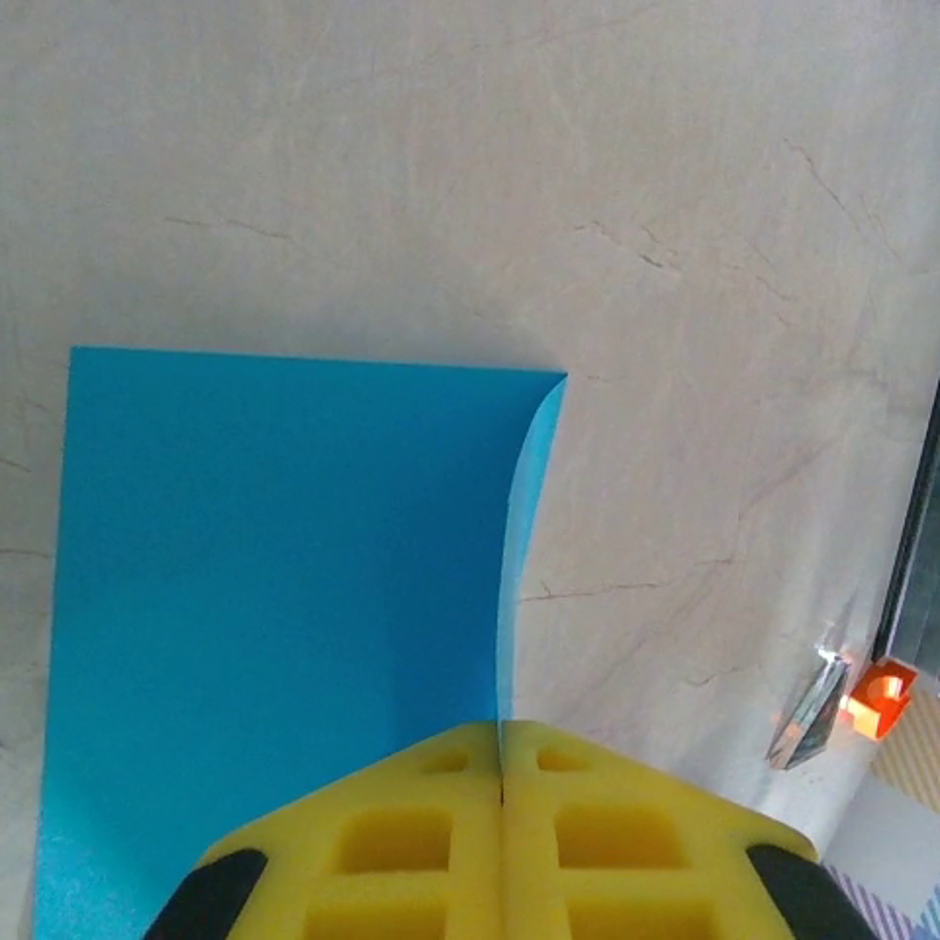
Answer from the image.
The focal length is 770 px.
Which way and how far, horizontally and vertically, to line the fingers up with the cyan-blue paper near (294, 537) in centimeters? Round it.
left 3 cm, then up 1 cm
What's the camera's distance to the cyan-blue paper in centimeters? Round it.
12 cm
